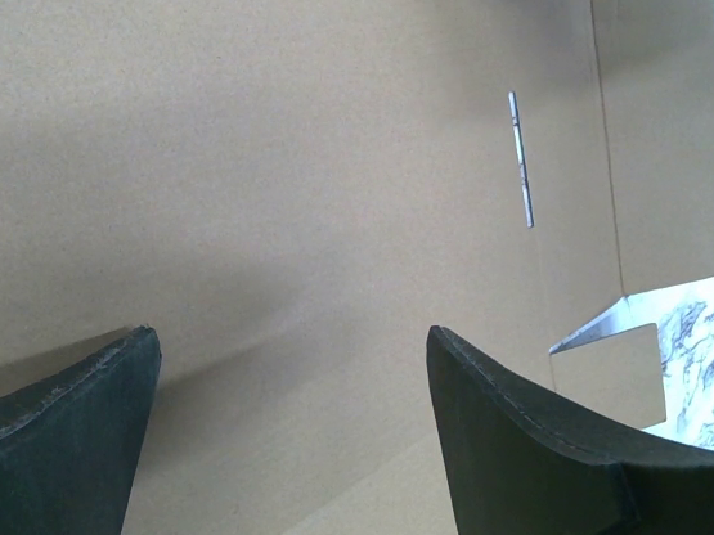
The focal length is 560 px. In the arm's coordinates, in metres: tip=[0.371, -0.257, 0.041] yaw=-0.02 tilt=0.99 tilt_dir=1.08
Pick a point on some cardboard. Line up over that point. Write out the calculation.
Cardboard: pixel (100, 143)
Where the gripper would land: (243, 327)
Offset right in the image ≈ -0.041 m
Offset up in the image ≈ 0.051 m
Image right, in the arm's axes = (cos(yaw), sin(yaw)) = (cos(-0.02), sin(-0.02)) = (1.000, -0.020)
Image up, in the arm's axes = (-sin(yaw), cos(yaw)) = (0.020, 1.000)
Move = offset right * image right + offset up * image up = -0.041 * (1.000, -0.020) + 0.051 * (0.020, 1.000) = (-0.040, 0.052) m
New position = tip + move = (0.371, -0.257) + (-0.040, 0.052) = (0.331, -0.205) m
Distance to move = sqrt((-0.040)^2 + 0.052^2) = 0.066 m
Lined up already (within 0.02 m)? 0.066 >= 0.02, so no
